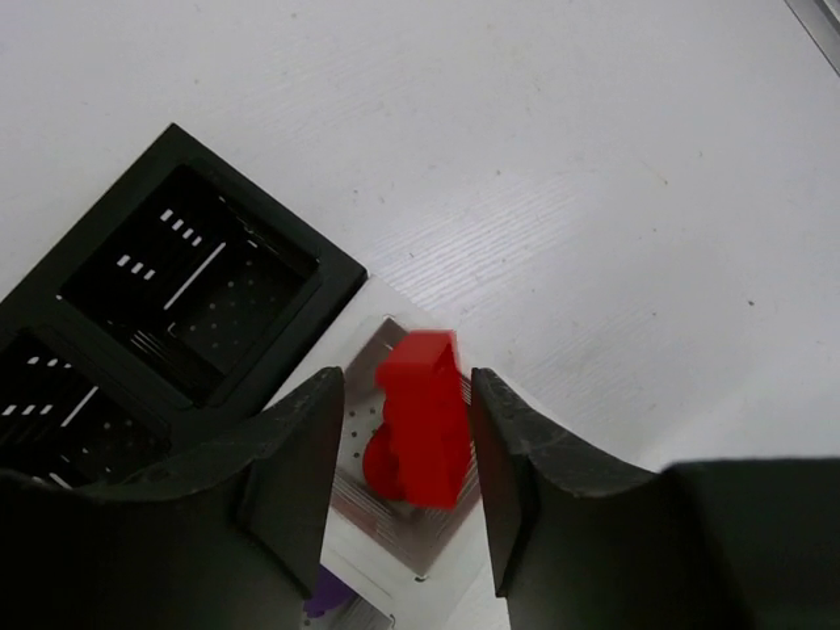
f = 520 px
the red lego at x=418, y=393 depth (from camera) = 161 millimetres.
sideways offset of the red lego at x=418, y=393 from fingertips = 4 millimetres right.
